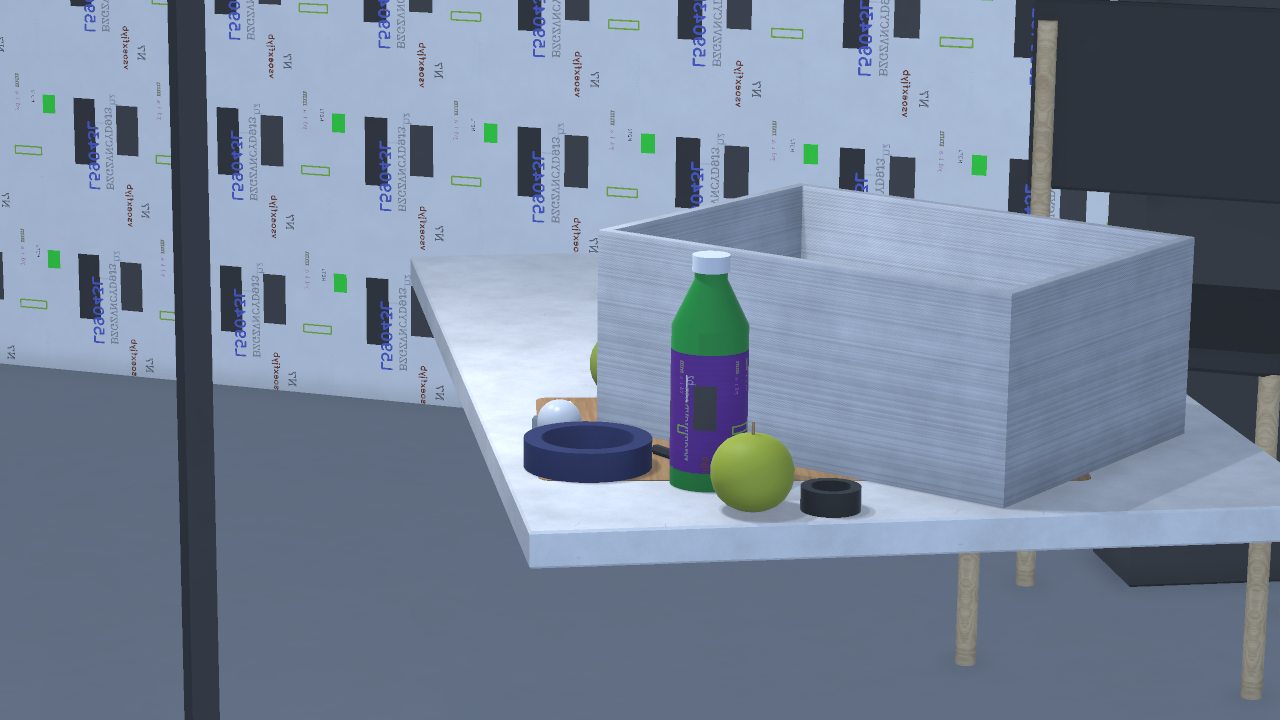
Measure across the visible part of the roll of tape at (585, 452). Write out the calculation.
True size: about 10.3 cm
Endpoints: (523, 452), (651, 452)
Size in the image = 651 - 523 = 128 px
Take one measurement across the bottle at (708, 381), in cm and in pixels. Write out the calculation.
True size: about 19.0 cm
Endpoints: (707, 492), (711, 251)
Size in the image = sqrt((711 - 707)^2 + (492 - 251)^2) = 241 px
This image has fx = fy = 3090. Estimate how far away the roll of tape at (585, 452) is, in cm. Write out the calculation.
Distance = focal length * true size / size in the image = 3090 * 10.3 / 128 = 248.6 cm
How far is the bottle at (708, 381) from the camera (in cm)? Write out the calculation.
Distance = focal length * true size / size in the image = 3090 * 19.0 / 241 = 243.6 cm
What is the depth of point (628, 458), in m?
2.465
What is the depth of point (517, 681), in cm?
405.2
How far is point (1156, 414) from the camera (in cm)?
258.5
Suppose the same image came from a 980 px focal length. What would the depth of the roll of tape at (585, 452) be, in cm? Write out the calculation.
Distance = focal length * true size / size in the image = 980 * 10.3 / 128 = 78.9 cm
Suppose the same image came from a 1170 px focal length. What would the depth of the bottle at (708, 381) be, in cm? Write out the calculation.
Distance = focal length * true size / size in the image = 1170 * 19.0 / 241 = 92.2 cm
